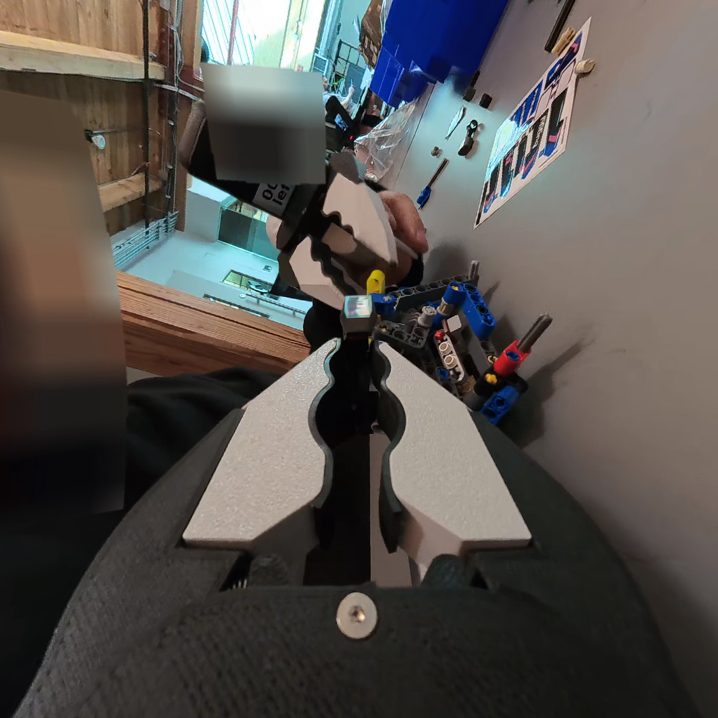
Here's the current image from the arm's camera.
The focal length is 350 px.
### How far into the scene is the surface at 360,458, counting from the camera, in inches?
about 13.1 in

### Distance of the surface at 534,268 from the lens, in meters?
about 0.169 m

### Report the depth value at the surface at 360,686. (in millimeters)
about 41 mm

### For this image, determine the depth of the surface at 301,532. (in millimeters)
about 68 mm

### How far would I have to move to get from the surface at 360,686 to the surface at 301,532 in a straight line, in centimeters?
about 3.0 cm

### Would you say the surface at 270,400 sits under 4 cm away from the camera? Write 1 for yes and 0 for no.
0

